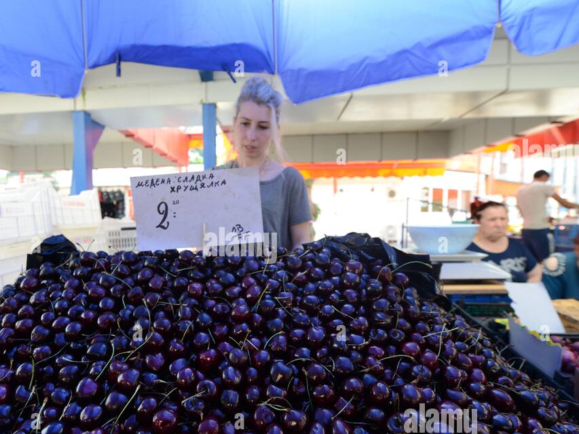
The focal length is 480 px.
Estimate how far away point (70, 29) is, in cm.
166.1
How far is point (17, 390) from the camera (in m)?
0.936
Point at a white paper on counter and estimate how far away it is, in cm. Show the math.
Location: (534, 308)
Edge pixels: (511, 281), (557, 333)
Size in pixels = √((557 − 511)² + (333 − 281)²) = 69 px
Actual size ≈ 23.7 cm
Distance = focal length × actual size ÷ size in pixels = 480 × 23.7 ÷ 69 = 164.9 cm
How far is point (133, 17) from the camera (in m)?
1.696
